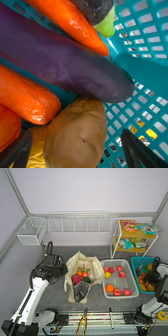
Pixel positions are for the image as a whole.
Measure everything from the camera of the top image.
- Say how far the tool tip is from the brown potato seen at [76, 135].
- Roughly 2.4 centimetres.
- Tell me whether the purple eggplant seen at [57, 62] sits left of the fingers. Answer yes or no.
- Yes.
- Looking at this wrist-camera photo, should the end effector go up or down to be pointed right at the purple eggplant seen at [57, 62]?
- Up.
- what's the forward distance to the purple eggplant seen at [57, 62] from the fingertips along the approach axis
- Roughly 0.8 centimetres.
